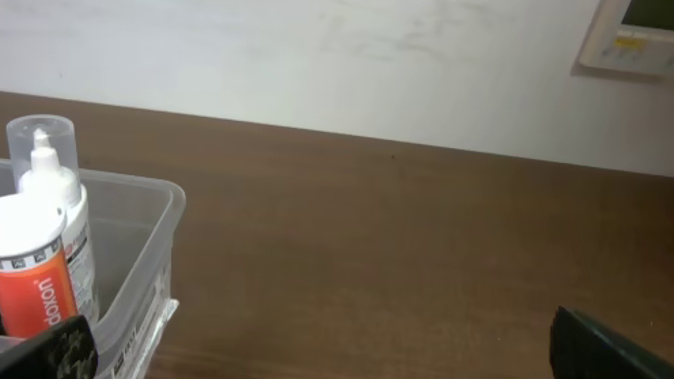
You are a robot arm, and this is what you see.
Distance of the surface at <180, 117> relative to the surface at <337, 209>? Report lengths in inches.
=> 11.2 inches
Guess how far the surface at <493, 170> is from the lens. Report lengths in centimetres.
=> 60.2 centimetres
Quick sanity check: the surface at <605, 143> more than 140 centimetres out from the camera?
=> no
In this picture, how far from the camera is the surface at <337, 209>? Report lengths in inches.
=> 18.1 inches
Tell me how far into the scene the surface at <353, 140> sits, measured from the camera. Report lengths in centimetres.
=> 61.6 centimetres
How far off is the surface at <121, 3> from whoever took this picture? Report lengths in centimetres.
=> 52.5 centimetres
